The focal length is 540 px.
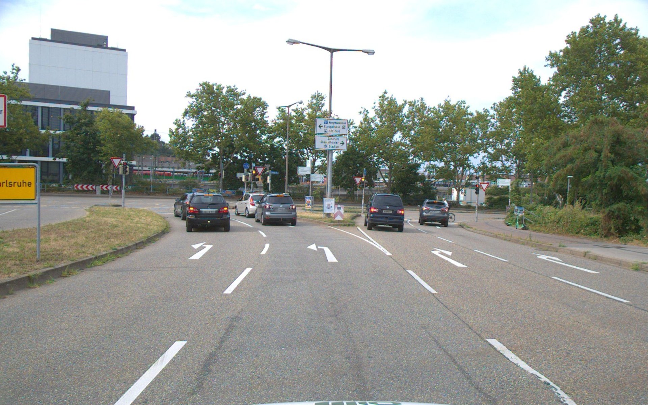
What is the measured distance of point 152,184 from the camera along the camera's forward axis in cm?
6218

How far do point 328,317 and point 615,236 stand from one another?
20.7m

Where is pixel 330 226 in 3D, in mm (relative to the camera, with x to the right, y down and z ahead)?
(41, 1267, 26569)

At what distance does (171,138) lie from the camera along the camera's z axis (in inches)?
2465

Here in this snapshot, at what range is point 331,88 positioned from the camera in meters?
32.8

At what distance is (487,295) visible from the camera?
9.00 m

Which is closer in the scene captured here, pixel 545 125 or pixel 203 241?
pixel 203 241

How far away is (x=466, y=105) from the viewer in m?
76.7

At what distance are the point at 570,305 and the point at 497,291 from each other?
51.4 inches

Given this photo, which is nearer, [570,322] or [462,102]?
[570,322]

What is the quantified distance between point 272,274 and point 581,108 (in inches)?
2127

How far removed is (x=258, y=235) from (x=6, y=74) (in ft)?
163

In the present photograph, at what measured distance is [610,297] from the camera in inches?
369

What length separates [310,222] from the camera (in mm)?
29866

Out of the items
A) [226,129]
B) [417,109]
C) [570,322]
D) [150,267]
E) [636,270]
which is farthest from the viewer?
[417,109]

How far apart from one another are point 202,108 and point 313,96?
1500 cm

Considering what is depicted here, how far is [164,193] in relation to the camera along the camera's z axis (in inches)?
2447

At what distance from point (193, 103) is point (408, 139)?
2831cm

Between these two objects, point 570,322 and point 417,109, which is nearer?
point 570,322

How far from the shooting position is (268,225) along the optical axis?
88.3 ft

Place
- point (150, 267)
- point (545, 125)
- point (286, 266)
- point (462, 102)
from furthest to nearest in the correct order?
1. point (462, 102)
2. point (545, 125)
3. point (286, 266)
4. point (150, 267)

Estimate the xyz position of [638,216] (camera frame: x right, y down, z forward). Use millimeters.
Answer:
(12724, 663, 22409)

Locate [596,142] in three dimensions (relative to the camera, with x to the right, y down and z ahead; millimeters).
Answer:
(10611, -2152, 21632)
